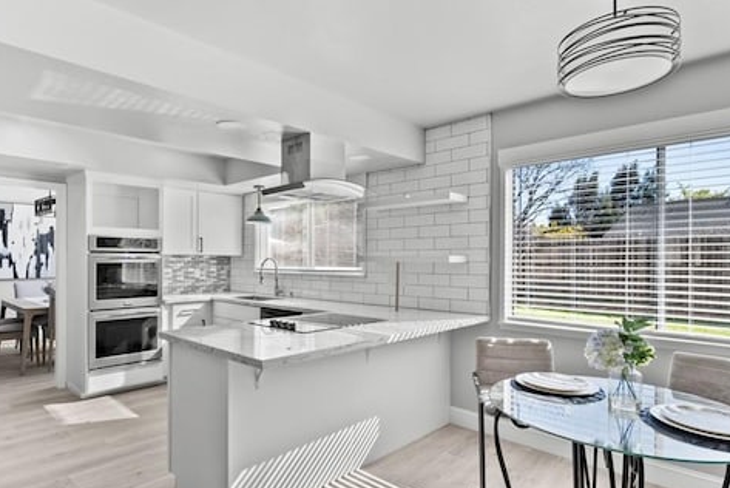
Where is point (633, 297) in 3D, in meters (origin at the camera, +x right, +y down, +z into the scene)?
(1.67, 0.34, 3.05)

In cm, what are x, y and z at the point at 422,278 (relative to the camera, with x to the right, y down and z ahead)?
(47, 30, 397)

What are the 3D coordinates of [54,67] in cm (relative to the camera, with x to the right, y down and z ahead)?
(-135, -76, 195)

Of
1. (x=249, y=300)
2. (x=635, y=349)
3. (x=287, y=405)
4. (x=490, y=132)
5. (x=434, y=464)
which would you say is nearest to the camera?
(x=635, y=349)

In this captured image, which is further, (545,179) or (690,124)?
(545,179)

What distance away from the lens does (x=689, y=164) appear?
2.90m

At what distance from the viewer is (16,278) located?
23.2ft

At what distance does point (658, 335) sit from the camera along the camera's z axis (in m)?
2.90

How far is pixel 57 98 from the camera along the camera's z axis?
2.33 m

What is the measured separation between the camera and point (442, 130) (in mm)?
3909

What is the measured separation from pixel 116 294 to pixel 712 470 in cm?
467

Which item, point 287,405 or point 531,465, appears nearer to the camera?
point 287,405

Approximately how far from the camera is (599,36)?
1.77 m

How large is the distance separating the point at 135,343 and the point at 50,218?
4.39 metres

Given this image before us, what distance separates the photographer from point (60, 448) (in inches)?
116

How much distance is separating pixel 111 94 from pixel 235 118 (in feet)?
2.13

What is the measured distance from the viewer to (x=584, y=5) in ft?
7.25

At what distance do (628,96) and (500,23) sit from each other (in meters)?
1.21

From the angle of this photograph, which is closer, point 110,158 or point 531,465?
point 531,465

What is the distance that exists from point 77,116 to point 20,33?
931 millimetres

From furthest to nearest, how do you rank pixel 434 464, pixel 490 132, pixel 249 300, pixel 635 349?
pixel 249 300
pixel 490 132
pixel 434 464
pixel 635 349

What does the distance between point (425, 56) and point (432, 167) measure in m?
1.36

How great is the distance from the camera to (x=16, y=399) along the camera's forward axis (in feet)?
13.0
